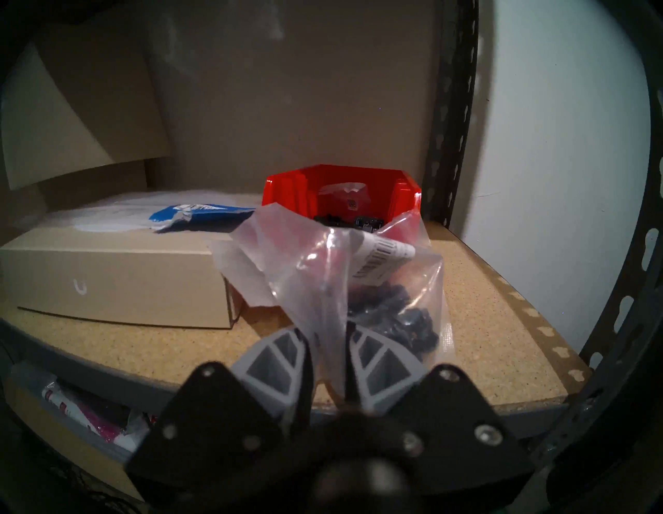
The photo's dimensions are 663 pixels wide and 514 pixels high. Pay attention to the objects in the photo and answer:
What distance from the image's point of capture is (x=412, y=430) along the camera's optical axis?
55 millimetres

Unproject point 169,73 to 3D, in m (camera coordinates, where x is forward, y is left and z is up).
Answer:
(0.320, 0.241, 0.273)

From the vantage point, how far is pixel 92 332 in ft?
0.395

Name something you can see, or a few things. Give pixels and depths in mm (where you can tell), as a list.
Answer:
- clear bag (344, 280)
- flat tan box (118, 273): 118 mm
- shelf (476, 322): 153 mm
- red bin (405, 194): 169 mm

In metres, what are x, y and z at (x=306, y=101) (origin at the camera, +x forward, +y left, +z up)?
(0.336, 0.032, 0.215)

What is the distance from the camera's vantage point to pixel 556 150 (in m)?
0.336

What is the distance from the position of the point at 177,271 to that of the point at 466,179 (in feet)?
1.303

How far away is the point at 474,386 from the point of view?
70 mm

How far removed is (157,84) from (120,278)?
0.376m

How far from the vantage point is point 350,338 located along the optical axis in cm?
10.1

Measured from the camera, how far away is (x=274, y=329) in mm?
141

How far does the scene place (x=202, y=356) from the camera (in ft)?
0.389

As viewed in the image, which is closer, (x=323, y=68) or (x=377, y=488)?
(x=377, y=488)

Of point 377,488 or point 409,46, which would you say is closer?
point 377,488

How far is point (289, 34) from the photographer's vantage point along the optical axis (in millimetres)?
298

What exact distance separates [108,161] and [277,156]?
21.8 centimetres

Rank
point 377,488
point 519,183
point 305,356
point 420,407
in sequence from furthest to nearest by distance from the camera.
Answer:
point 519,183
point 305,356
point 420,407
point 377,488

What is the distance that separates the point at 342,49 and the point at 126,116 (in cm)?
28.5
